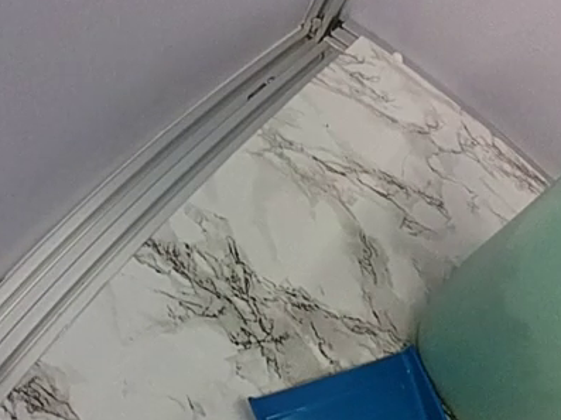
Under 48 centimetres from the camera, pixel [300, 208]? Yes.
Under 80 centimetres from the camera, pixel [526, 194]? Yes.
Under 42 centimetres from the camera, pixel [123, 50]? Yes.
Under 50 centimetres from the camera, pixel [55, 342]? Yes.
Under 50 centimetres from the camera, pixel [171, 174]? Yes.
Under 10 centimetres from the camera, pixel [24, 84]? No.
